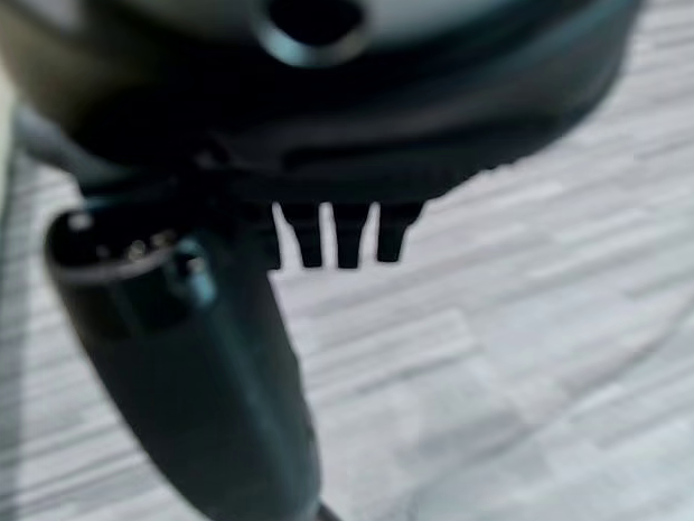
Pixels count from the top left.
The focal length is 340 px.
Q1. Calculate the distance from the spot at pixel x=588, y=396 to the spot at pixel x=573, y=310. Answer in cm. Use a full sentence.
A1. In the real scene, the spot at pixel x=588, y=396 and the spot at pixel x=573, y=310 are separated by 15.6 cm, point to point.

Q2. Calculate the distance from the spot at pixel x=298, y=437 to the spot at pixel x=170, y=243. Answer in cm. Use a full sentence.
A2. In the real scene, the spot at pixel x=298, y=437 and the spot at pixel x=170, y=243 are separated by 5.8 cm, point to point.

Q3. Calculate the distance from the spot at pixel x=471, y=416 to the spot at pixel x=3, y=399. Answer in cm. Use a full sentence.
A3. In the real scene, the spot at pixel x=471, y=416 and the spot at pixel x=3, y=399 are separated by 83.9 cm, point to point.

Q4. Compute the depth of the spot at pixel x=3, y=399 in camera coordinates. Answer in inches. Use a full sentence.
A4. The distance from the camera to the spot at pixel x=3, y=399 is 23.8 in.

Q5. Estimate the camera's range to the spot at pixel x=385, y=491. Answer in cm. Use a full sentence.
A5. In this image, the depth of the spot at pixel x=385, y=491 is roughly 50.8 cm.

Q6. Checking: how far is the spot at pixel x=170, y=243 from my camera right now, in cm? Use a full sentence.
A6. The spot at pixel x=170, y=243 lies at roughly 6.0 cm from the camera.

